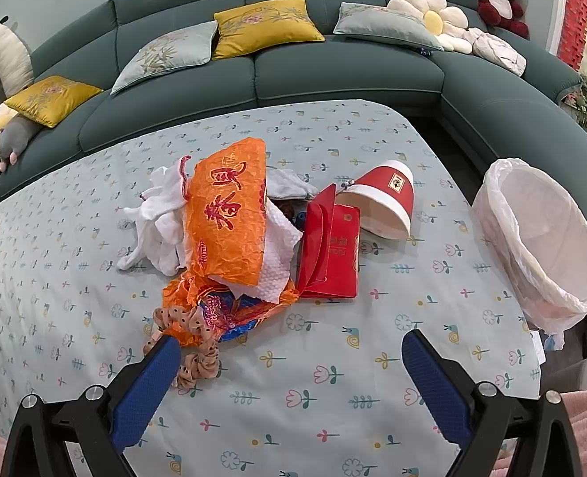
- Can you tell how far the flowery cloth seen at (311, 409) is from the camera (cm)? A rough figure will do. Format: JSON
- {"result_cm": 18}
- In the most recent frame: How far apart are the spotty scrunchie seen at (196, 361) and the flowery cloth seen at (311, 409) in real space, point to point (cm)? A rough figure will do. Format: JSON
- {"result_cm": 10}
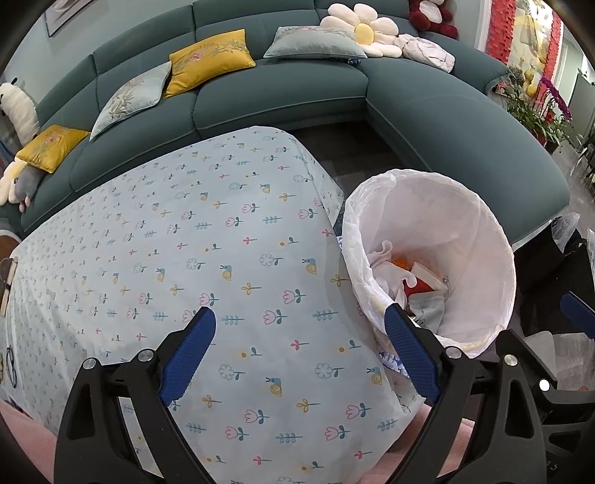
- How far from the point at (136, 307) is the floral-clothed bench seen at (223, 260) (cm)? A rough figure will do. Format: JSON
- {"result_cm": 14}
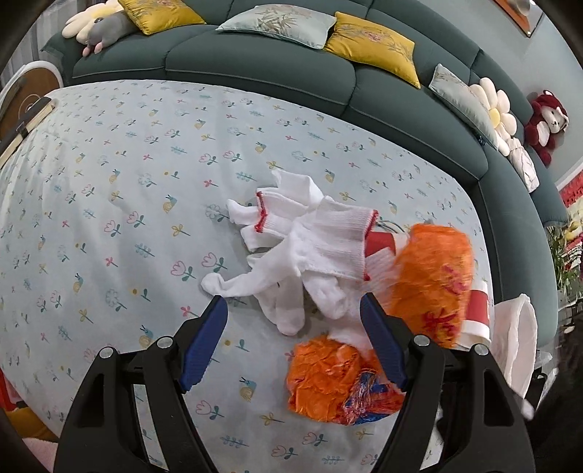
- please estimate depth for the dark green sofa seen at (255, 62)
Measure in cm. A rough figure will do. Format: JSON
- {"result_cm": 56}
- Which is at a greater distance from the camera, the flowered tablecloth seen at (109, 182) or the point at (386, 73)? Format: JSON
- {"result": "point at (386, 73)"}
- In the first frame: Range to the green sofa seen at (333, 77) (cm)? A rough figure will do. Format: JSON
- {"result_cm": 77}
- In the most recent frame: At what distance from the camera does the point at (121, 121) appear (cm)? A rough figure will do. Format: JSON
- {"result_cm": 24}
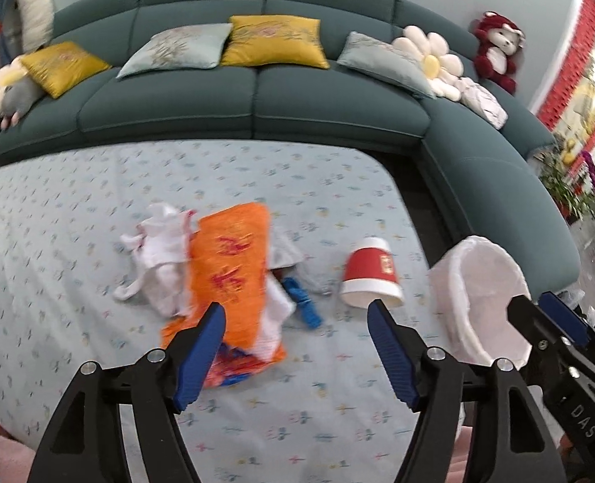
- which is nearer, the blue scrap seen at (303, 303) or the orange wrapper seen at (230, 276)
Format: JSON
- {"result": "orange wrapper"}
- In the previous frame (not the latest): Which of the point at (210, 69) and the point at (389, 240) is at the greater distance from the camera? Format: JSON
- {"result": "point at (210, 69)"}
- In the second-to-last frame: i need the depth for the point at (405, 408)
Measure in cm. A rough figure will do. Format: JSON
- {"result_cm": 4}
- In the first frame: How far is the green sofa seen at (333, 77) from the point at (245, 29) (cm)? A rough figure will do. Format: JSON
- {"result_cm": 43}
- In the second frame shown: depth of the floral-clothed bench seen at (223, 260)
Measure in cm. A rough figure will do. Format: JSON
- {"result_cm": 26}
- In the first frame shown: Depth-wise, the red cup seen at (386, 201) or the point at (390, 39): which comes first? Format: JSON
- {"result": "red cup seen at (386, 201)"}
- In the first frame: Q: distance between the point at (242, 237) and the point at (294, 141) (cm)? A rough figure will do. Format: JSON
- {"result_cm": 23}
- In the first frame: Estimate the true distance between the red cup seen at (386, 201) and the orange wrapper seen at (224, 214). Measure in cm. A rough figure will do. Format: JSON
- {"result_cm": 15}
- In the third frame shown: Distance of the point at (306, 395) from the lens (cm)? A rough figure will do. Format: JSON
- {"result_cm": 14}
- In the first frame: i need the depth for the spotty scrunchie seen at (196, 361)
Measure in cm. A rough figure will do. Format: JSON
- {"result_cm": 20}
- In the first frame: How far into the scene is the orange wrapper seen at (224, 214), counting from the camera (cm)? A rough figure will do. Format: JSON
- {"result_cm": 22}
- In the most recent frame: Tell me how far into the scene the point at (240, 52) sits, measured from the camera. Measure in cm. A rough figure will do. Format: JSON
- {"result_cm": 78}
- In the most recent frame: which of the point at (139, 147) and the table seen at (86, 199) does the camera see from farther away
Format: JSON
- {"result": "point at (139, 147)"}
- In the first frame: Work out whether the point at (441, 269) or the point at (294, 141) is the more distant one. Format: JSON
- {"result": "point at (294, 141)"}
